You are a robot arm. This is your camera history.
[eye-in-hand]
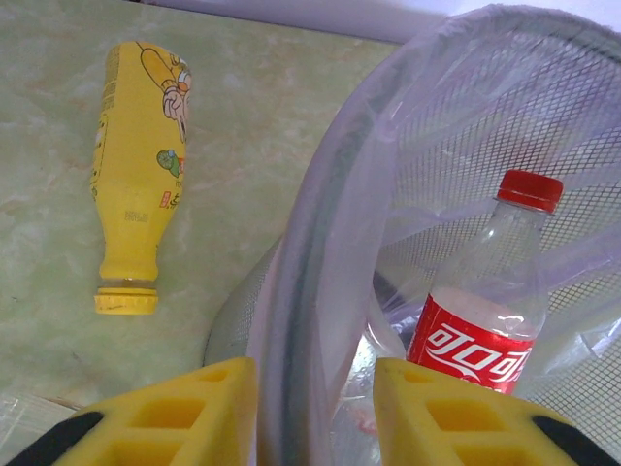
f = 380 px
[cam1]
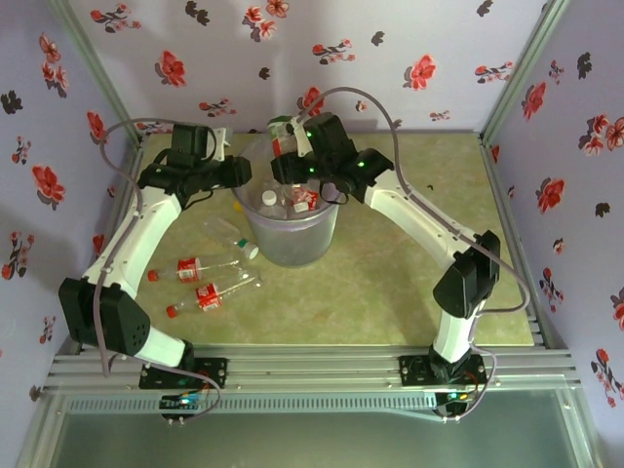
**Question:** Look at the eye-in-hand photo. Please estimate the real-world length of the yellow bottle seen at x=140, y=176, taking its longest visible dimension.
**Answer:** I'd put the yellow bottle seen at x=140, y=176 at 0.206 m.

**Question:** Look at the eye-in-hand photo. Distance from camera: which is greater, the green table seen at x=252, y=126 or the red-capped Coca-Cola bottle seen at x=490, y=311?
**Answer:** That would be the green table.

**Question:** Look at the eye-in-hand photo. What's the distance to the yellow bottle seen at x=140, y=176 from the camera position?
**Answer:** The camera is 0.278 m from the yellow bottle seen at x=140, y=176.

